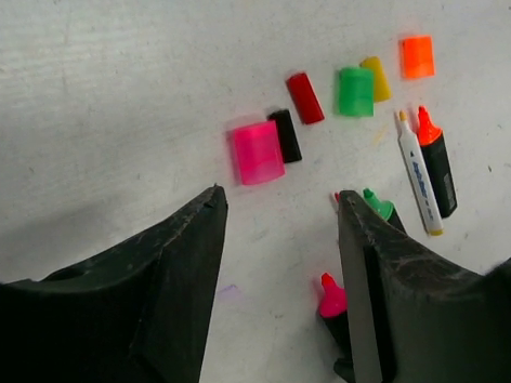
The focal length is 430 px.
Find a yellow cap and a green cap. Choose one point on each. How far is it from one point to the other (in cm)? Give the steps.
Yellow cap: pixel (382, 90), depth ≈ 29.3 cm
Green cap: pixel (355, 90), depth ≈ 27.2 cm
Gap in the image plane ≈ 2.2 cm
Depth gap = 29.3 - 27.2 = 2.1 cm
Straight-line distance = √(gap in the image plane² + depth gap²) = √(2.2² + 2.1²) = 3.0 cm
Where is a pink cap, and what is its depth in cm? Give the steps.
Location: (257, 144)
Edge pixels: (252, 124), (264, 182)
Apparent size = √((264 - 252)² + (182 - 124)²) = 59 px
True size ≈ 3.1 cm
Depth = focal length × true size / apparent size = 430 × 3.1 / 59 = 22.6 cm
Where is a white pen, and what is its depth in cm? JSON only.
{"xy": [408, 141], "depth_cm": 31.8}
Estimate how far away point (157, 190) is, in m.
0.203
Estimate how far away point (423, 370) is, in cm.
5.9
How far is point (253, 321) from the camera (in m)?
0.243
